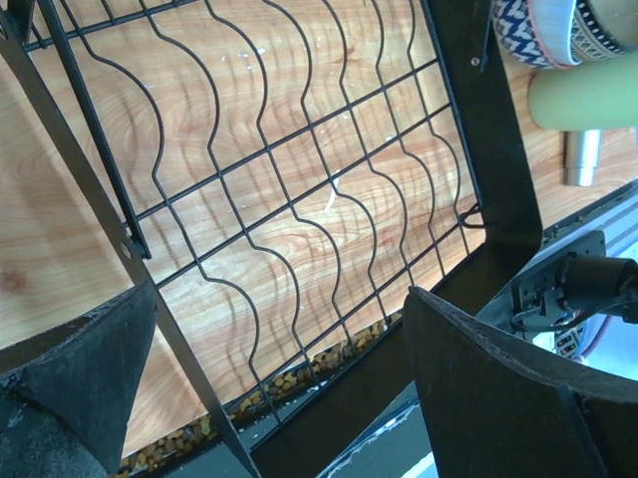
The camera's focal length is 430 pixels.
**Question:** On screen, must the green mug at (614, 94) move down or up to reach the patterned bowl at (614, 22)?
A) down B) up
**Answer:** B

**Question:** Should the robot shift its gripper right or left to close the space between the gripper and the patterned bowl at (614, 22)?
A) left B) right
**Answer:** B

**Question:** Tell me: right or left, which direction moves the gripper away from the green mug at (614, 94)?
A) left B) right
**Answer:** A

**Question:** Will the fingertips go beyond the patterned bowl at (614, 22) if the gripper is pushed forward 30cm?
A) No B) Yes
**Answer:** B

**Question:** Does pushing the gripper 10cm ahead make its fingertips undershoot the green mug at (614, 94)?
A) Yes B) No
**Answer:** A

